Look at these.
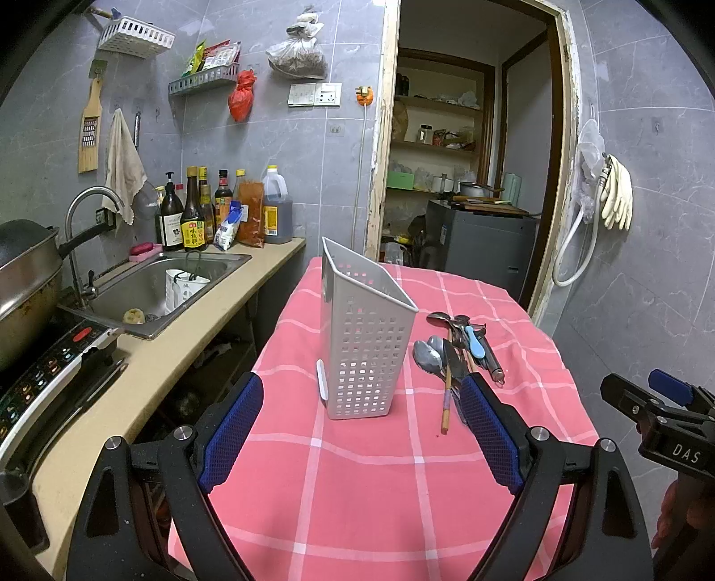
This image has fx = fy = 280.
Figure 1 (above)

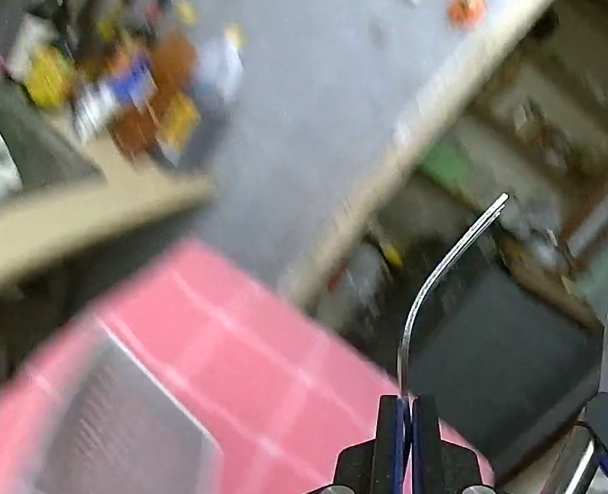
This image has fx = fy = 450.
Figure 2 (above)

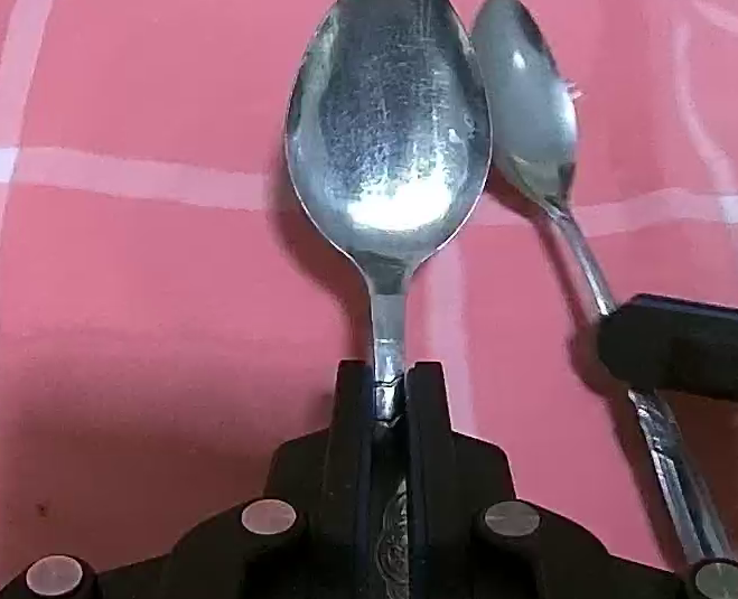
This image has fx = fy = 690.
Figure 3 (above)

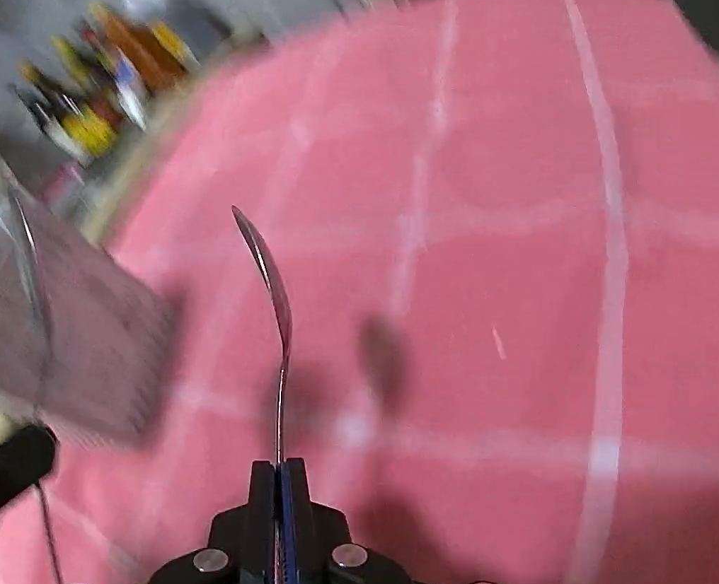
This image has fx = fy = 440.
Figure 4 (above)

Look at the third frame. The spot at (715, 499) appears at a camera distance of 17 cm.
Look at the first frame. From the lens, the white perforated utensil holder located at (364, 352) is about 24 cm away.
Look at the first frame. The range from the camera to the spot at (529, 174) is 124 cm.
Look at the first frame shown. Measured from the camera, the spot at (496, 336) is 45 cm away.
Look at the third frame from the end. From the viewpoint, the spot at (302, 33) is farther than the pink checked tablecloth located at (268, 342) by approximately 22 cm.
